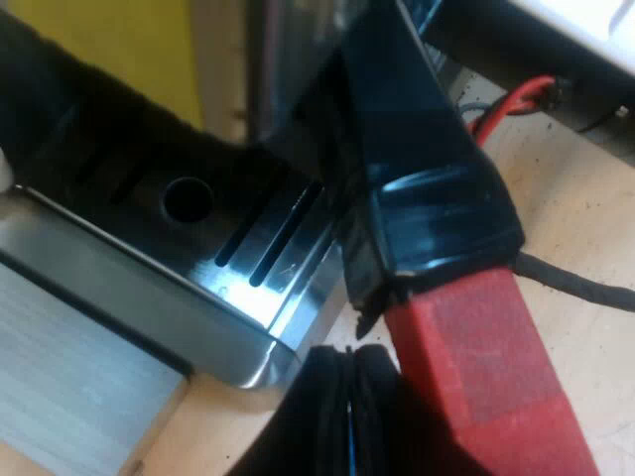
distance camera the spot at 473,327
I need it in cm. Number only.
8.9
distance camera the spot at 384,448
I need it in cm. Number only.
8.0
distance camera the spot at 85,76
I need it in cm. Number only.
23.9
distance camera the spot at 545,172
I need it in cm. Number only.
33.8
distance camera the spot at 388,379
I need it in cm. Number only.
9.9
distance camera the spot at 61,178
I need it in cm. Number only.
23.3
